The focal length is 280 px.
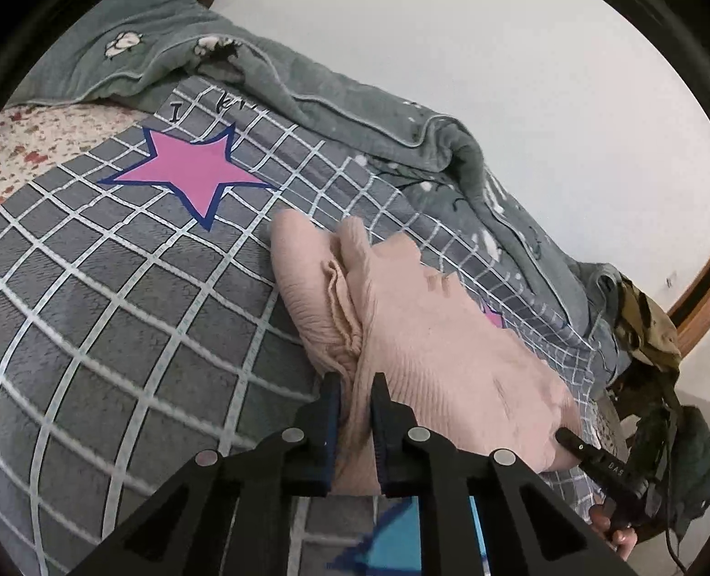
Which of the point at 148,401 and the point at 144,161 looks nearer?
the point at 148,401

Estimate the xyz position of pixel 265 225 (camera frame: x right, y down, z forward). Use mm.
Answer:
(-80, -57, 239)

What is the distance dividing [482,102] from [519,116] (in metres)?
0.13

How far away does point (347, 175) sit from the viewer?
0.35 meters

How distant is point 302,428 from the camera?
76mm

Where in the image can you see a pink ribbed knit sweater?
(431,339)

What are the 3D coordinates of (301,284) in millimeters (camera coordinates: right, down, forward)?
(-27, -2, 139)

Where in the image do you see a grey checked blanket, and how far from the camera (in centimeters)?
(130,312), 11.3 centimeters

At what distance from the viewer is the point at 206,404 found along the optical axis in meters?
0.11

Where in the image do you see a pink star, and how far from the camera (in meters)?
(189, 171), 0.220 meters

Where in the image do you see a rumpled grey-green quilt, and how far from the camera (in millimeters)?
(358, 107), 382 millimeters

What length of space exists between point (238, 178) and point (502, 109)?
2.581 ft

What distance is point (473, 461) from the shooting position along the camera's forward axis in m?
0.06

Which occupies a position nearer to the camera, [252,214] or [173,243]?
[173,243]

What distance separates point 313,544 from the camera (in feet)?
0.29

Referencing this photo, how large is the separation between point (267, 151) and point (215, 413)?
30.4 centimetres

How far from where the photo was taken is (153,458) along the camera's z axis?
0.08 meters

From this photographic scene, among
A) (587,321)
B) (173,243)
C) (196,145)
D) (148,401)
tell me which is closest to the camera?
(148,401)

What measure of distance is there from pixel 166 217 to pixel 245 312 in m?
0.10

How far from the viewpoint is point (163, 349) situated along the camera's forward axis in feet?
0.37

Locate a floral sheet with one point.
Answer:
(34,134)

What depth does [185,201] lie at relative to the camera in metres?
0.20
